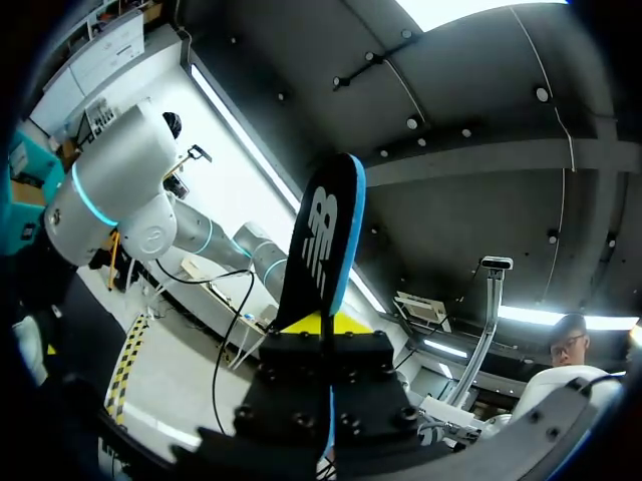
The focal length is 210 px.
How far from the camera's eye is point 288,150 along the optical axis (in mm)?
3034

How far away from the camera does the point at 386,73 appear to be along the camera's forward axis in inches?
63.33

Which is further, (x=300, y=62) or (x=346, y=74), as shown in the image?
(x=300, y=62)

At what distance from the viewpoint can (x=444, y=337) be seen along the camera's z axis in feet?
12.036

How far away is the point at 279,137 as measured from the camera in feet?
9.618

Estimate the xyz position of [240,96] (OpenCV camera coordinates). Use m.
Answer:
(-1.343, -2.087, 2.516)

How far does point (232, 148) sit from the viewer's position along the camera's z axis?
2842 mm

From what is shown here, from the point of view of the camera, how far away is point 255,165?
10.097 feet

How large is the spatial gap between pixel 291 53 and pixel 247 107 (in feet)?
3.504

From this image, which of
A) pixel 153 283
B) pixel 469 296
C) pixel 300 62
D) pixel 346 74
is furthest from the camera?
pixel 469 296

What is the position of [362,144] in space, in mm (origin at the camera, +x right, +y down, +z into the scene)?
(450, -1173, 2592)

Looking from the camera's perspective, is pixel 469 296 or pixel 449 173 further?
pixel 469 296

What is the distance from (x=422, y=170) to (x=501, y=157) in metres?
0.839

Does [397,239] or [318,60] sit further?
[397,239]

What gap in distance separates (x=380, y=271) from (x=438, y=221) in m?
1.749

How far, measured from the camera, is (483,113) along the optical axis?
1.280 m

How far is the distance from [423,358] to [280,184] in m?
6.377

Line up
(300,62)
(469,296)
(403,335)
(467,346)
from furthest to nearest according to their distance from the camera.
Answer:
(403,335) → (467,346) → (469,296) → (300,62)

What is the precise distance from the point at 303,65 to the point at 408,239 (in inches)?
122.79

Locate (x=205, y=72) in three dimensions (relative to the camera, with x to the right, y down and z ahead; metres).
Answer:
(-1.863, -2.435, 2.066)

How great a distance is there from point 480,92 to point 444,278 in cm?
304.2

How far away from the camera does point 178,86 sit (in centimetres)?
215.8

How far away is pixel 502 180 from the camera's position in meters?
1.587
